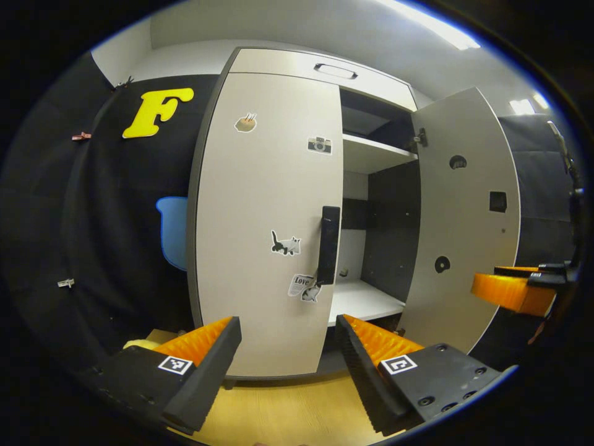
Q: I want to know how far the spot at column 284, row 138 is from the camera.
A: 0.332 meters
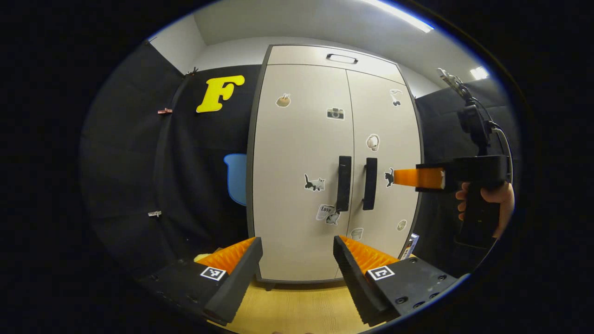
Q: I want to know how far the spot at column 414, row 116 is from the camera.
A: 0.360 meters
